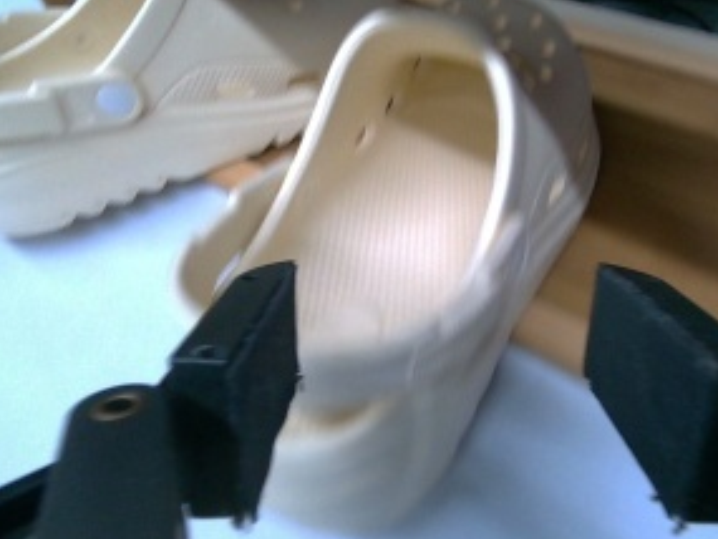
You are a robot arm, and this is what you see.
Q1. Judging by depth only, is the surface at (190, 222) nearer to the viewer than the surface at (623, 406)? Reply YES or NO.
A1. NO.

Q2. For this photo, is the surface at (492, 457) or the surface at (114, 399) closer to the camera?
A2. Weighing the surface at (492, 457) against the surface at (114, 399) for camera distance, the nearer is the surface at (114, 399).

Q3. Measure the surface at (492, 457) to the surface at (190, 222), straight line.
A3. The Euclidean distance from the surface at (492, 457) to the surface at (190, 222) measures 187 millimeters.

Q4. I need to know: is the surface at (658, 137) over 600 millimeters from the camera? Reply YES or NO.
A4. NO.

Q5. I need to know: is the surface at (134, 152) over 100 millimeters from the camera? Reply YES or NO.
A5. YES.

Q6. Give me the direct distance from the surface at (623, 406) to the surface at (114, 399).
A6. Measured in 3D, the distance from the surface at (623, 406) to the surface at (114, 399) is 74 millimeters.

